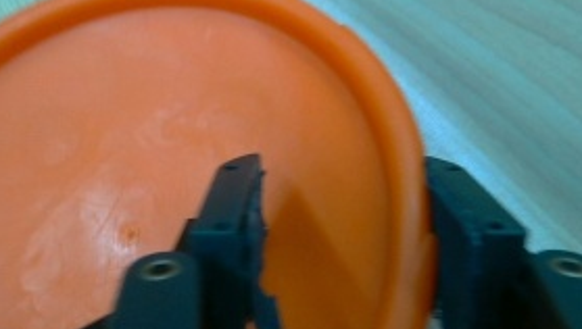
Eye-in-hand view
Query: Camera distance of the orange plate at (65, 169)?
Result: 12.6 centimeters
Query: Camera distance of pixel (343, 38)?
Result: 11.9 centimeters
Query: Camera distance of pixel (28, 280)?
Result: 10.8 centimeters
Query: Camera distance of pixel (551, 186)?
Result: 11.6 centimeters
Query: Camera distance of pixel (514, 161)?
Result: 12.0 centimeters
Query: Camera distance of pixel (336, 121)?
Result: 11.3 centimeters
